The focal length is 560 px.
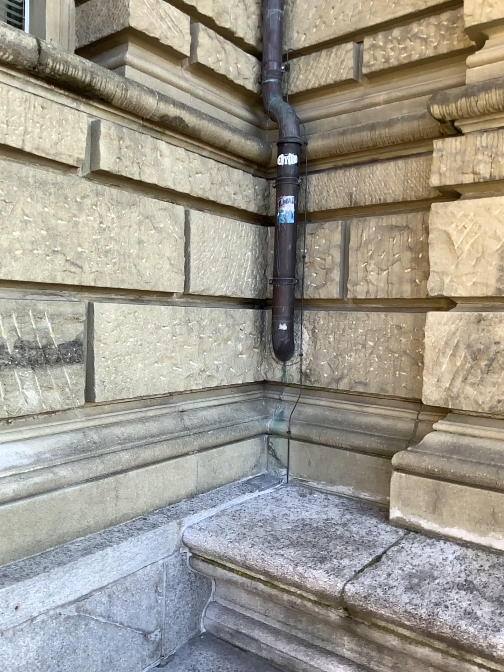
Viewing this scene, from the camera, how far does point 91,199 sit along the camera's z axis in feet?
7.78

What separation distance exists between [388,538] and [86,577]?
126 cm

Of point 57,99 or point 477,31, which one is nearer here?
point 57,99

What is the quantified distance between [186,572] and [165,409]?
778mm

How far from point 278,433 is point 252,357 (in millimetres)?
492

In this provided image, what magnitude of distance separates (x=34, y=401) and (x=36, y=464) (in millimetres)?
243

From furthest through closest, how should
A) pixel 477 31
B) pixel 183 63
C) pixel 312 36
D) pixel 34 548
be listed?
pixel 312 36 > pixel 183 63 > pixel 477 31 > pixel 34 548

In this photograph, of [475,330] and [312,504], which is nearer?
[475,330]

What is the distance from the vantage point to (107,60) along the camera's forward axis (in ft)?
8.84

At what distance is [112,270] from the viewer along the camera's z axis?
247 centimetres

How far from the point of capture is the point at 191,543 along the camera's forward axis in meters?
2.48

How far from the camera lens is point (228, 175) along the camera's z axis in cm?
316

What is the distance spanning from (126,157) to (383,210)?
4.46ft

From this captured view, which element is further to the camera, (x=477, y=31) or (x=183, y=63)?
(x=183, y=63)

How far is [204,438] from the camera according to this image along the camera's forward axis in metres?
2.91

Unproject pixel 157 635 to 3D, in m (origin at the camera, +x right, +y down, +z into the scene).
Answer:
(-0.41, 1.35, 2.45)

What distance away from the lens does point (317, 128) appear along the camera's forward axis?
327 cm

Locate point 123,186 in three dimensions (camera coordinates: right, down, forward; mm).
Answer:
(-586, -654, 2551)

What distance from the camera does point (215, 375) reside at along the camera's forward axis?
10.2ft

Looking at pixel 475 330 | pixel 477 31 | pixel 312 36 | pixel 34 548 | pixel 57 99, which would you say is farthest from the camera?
pixel 312 36

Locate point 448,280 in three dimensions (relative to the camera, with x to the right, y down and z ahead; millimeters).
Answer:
(909, -219, 2551)

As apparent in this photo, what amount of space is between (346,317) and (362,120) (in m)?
1.10

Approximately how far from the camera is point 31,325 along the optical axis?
2158 mm
